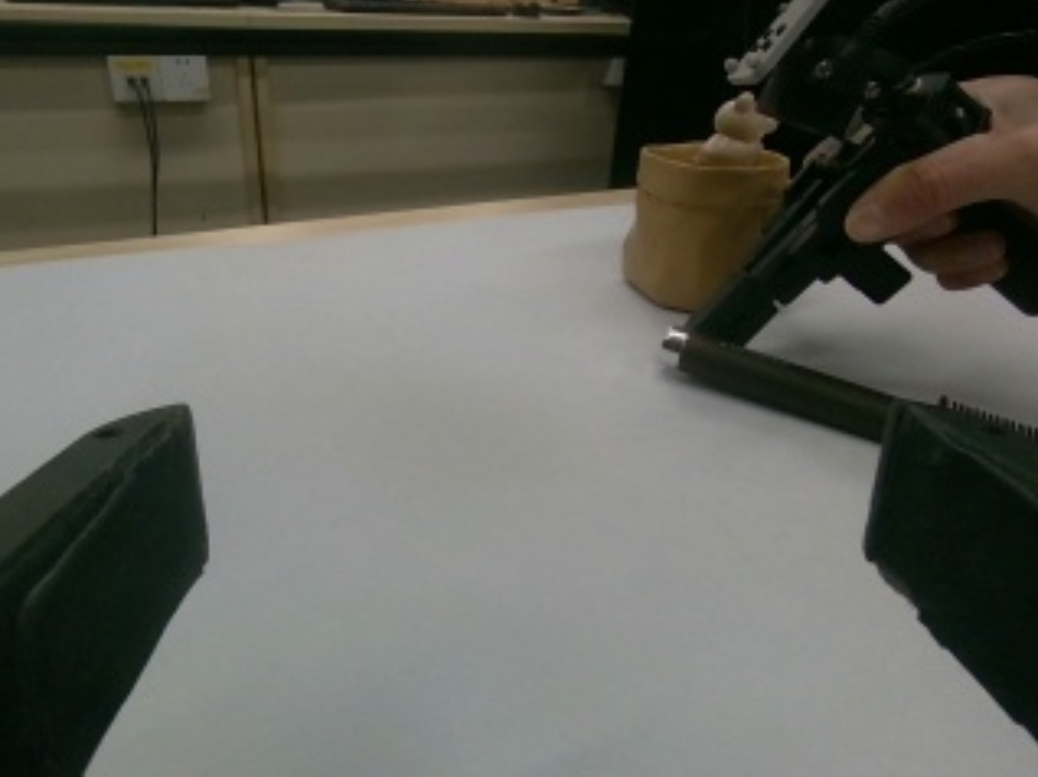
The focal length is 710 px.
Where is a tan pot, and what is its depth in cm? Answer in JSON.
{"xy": [706, 204], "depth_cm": 35.1}
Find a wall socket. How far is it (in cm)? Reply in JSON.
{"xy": [171, 73], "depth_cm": 129.6}
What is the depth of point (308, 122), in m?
1.475
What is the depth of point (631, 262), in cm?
39.5
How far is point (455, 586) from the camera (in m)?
0.205
